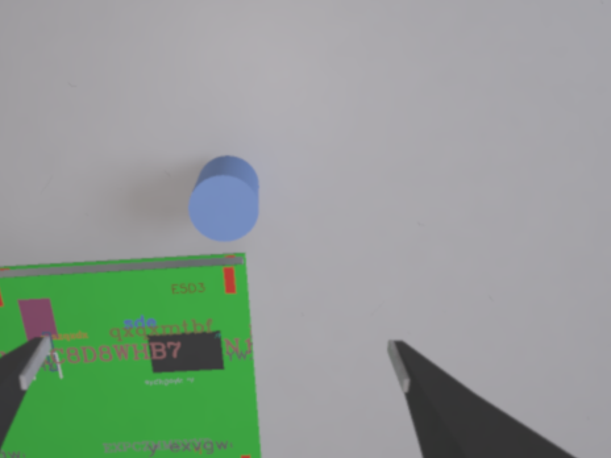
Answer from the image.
Between the book at x=120, y=367 and the cylinder at x=225, y=199, the distance is 0.130 metres.
The spot at pixel x=574, y=444 lies at roughly 0.367 metres from the camera.
As far as I can tell, the spot at pixel x=390, y=267 is 0.309 metres from the camera.
Checking the cylinder at x=225, y=199 against the spot at pixel x=350, y=246, the farther from the camera turns out to be the spot at pixel x=350, y=246.
Relative to the camera, the book at x=120, y=367 sits at a depth of 0.301 metres.
Between the spot at pixel x=566, y=444 and the spot at pixel x=156, y=233, the greater distance from the camera belongs to the spot at pixel x=566, y=444.
The range from the camera to the spot at pixel x=427, y=271 is 0.312 metres.
The spot at pixel x=591, y=377 sits 0.348 metres from the camera.
